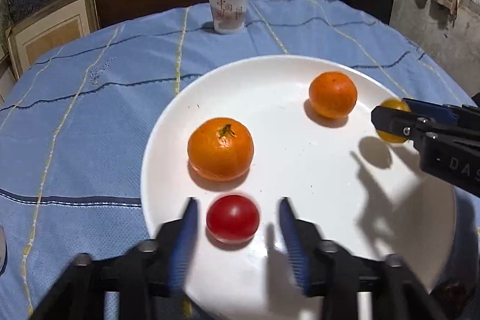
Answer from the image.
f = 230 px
Operator: Not the length, the width: how wide is the red tomato?
Robot: approximately 29 millimeters
Operator: the white oval plate vs the red tomato, which is further away
Robot: the white oval plate
